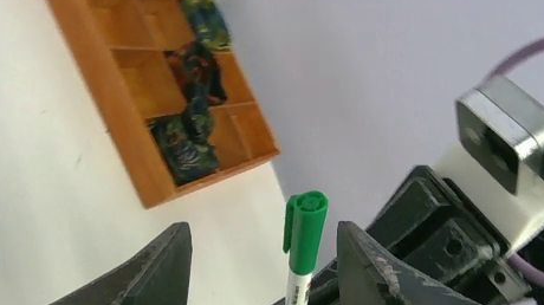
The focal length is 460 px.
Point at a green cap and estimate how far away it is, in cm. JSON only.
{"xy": [305, 208], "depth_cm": 16.2}
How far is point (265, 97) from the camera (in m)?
0.86
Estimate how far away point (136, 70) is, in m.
0.58
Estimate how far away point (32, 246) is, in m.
0.39
